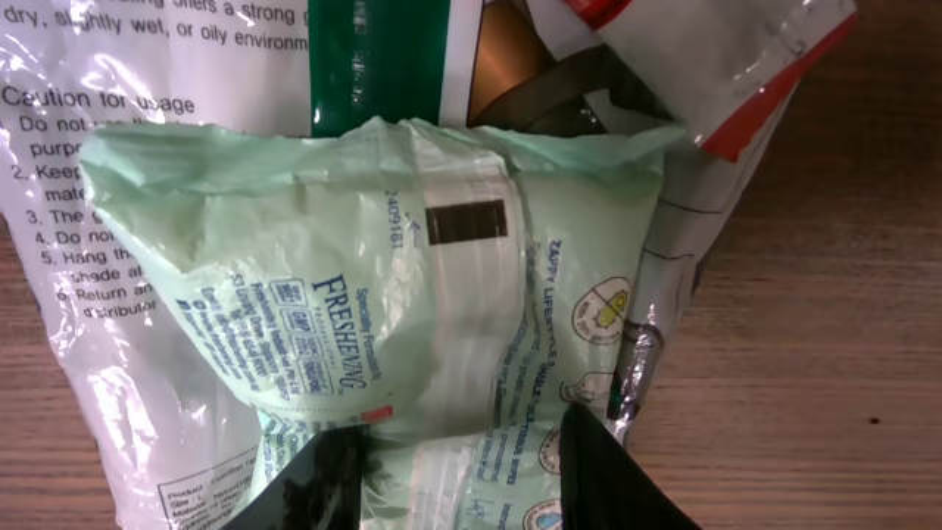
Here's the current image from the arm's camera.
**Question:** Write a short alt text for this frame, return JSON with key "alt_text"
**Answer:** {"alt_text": "Wrist camera view of black gripper fingers at a pale green wipes packet on top of other plastic packs on a wood-grain surface"}

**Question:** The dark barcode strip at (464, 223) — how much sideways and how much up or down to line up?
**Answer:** Left 0 mm, up 49 mm.

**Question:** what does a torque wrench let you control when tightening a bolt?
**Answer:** The tightening torque applied

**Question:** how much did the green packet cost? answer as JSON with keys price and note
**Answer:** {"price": null, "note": "can't tell the price from the photo"}

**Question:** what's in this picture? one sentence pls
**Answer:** A gripper's dark fingers are at a crumpled pale green packet lying on other plastic packaging on a brown wood-grain surface.

